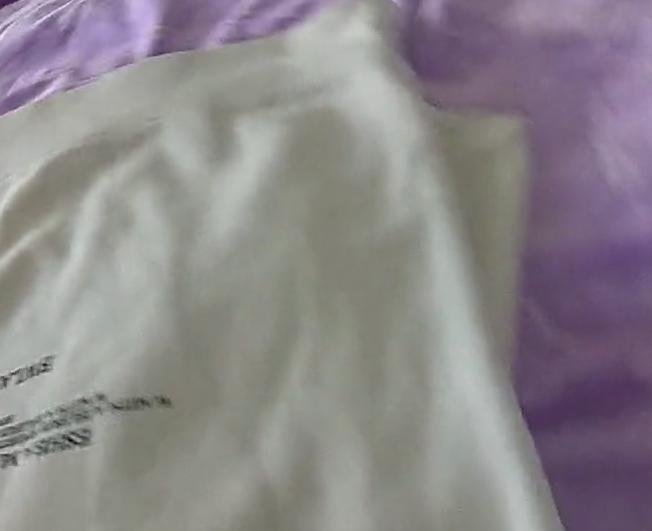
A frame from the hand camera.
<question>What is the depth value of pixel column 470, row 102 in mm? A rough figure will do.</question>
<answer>337 millimeters</answer>
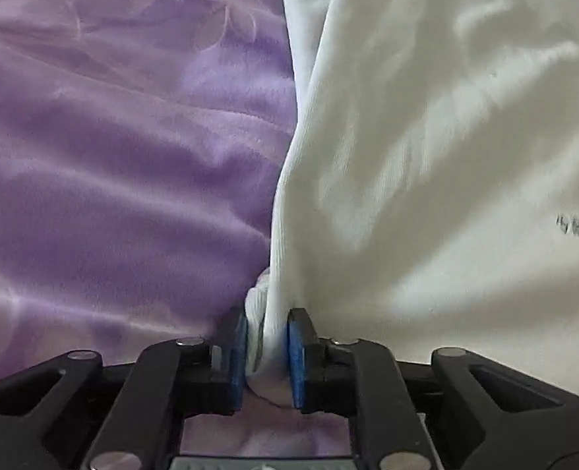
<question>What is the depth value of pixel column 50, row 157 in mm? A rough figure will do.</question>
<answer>158 millimeters</answer>
